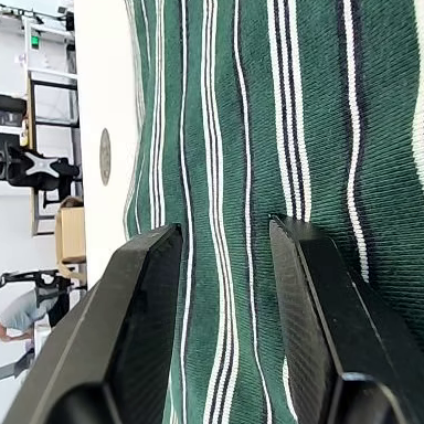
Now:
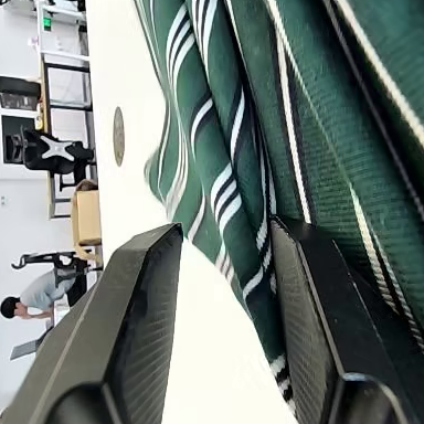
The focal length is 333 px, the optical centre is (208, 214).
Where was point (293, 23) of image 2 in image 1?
moved
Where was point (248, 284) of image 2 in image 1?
moved
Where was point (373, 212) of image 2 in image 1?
moved
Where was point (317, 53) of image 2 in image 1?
moved
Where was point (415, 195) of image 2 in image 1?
moved
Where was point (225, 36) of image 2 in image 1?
moved
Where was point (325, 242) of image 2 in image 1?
on the gripper
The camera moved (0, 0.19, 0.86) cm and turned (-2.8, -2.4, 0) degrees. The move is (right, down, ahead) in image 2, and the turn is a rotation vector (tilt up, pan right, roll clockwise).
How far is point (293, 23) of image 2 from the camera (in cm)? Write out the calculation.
Same point in image 1: it moved, so can't triangulate
Depth by eye ≈ 7.6 cm
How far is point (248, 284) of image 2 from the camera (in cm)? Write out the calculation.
Same point in image 1: it moved, so can't triangulate
Depth by eye ≈ 9.6 cm
